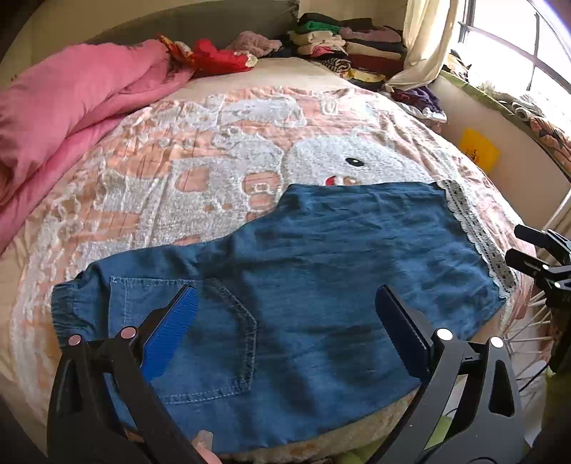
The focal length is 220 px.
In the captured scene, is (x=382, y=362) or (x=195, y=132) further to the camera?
(x=195, y=132)

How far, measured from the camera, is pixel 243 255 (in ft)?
0.616

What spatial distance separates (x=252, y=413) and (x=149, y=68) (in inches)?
39.74

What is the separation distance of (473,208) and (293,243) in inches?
13.64

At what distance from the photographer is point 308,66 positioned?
1044 millimetres

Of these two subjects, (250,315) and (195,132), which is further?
(195,132)

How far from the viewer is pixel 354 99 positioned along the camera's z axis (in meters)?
0.574

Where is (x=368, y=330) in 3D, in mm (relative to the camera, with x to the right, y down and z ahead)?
(70, 87, 163)

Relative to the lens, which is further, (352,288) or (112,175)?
(112,175)

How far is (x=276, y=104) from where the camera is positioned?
47.2cm

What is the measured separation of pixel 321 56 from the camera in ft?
4.162

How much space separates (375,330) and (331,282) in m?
0.060

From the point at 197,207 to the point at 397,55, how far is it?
2027 millimetres

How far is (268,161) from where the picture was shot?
0.307 metres

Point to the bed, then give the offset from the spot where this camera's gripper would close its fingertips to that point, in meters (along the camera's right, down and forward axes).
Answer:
[214, 150], offset (-0.112, -0.156, 0.186)

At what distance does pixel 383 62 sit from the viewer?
128.3 cm

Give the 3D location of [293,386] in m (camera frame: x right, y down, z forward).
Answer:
(0.006, 0.118, 0.133)

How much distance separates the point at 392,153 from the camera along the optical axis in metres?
0.365
